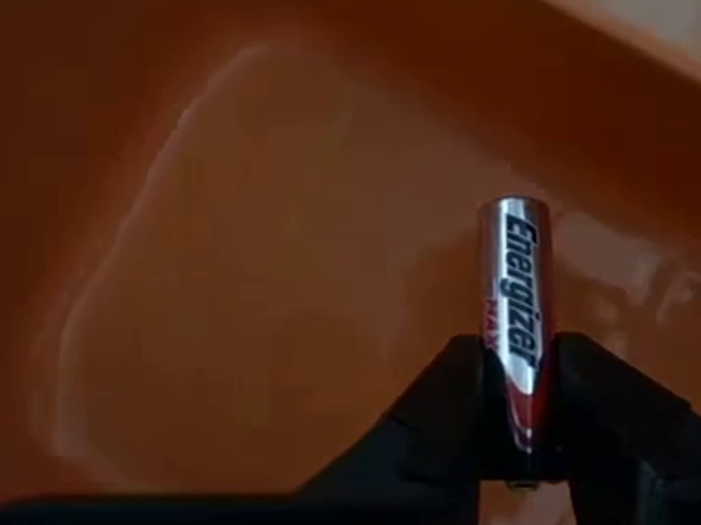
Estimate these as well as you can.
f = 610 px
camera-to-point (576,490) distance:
82 millimetres
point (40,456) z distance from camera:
143 millimetres
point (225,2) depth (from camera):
145 millimetres
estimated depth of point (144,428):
147 millimetres
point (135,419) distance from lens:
147 millimetres
